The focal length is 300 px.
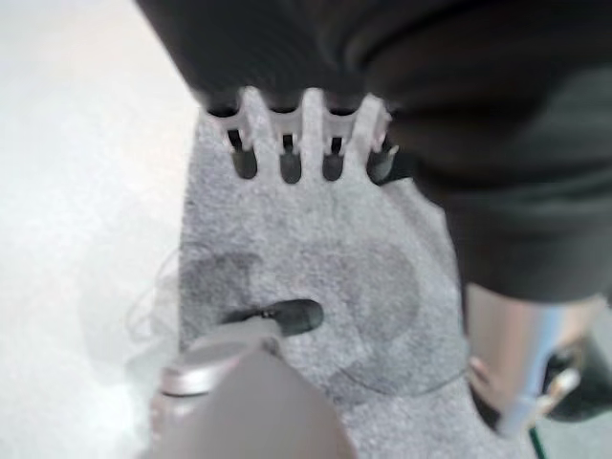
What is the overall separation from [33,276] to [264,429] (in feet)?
1.952

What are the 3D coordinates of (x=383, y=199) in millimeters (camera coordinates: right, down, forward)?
(167, -108, 694)

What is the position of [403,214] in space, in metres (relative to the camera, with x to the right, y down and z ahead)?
(0.214, -0.073, 0.700)

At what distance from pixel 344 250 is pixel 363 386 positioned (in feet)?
0.961

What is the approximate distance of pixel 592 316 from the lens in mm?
76

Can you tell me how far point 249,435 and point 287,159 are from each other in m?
0.170

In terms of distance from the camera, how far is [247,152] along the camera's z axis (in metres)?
0.152

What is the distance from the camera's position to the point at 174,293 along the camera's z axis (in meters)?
0.575

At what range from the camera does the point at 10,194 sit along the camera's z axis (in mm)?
540

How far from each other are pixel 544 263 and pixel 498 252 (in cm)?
1.0

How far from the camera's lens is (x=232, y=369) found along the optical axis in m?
0.249

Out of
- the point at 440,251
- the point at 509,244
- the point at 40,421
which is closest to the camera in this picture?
the point at 509,244

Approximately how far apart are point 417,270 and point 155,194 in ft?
1.946

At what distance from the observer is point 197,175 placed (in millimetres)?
615

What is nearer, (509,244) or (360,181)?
(509,244)

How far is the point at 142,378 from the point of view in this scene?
54.7 centimetres

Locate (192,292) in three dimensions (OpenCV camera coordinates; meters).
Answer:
(-0.238, 0.093, 0.580)

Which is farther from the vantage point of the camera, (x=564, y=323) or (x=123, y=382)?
(x=123, y=382)

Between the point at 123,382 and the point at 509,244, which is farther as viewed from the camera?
the point at 123,382

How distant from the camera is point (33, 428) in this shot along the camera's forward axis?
505 mm

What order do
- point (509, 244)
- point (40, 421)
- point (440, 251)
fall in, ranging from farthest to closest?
point (440, 251) > point (40, 421) > point (509, 244)

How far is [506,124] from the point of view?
4.7 cm

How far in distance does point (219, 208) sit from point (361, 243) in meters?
0.319
